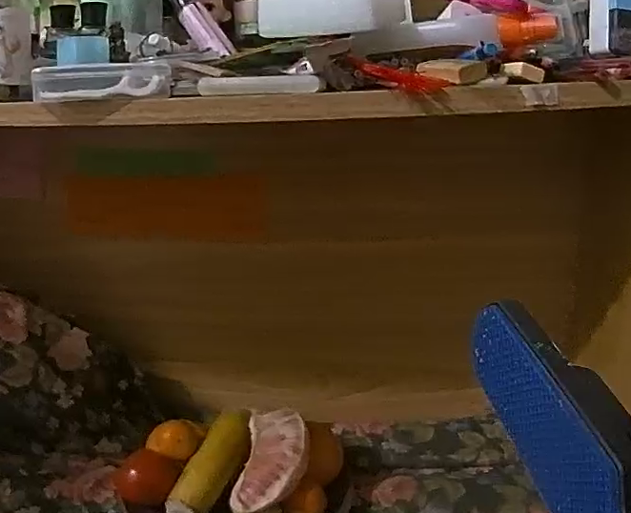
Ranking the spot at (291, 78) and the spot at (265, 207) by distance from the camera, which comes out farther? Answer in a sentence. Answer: The spot at (265, 207) is deeper.
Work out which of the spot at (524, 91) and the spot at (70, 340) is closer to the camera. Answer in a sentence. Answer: The spot at (524, 91) is nearer the lens.
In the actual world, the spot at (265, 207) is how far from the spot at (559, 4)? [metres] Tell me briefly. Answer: approx 0.320m
